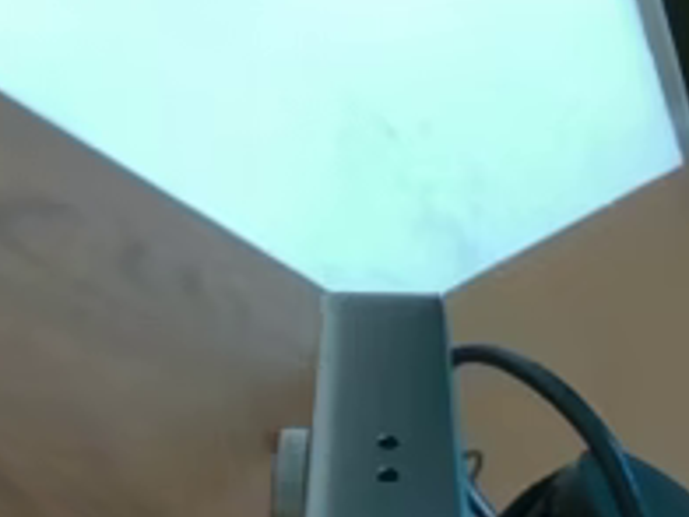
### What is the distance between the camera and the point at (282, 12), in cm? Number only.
72.4

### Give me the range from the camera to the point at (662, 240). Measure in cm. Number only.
112.2

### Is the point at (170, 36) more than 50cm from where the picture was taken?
yes

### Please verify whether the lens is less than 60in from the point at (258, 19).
yes

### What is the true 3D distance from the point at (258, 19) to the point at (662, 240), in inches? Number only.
21.9

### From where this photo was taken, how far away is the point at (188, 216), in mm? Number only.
870

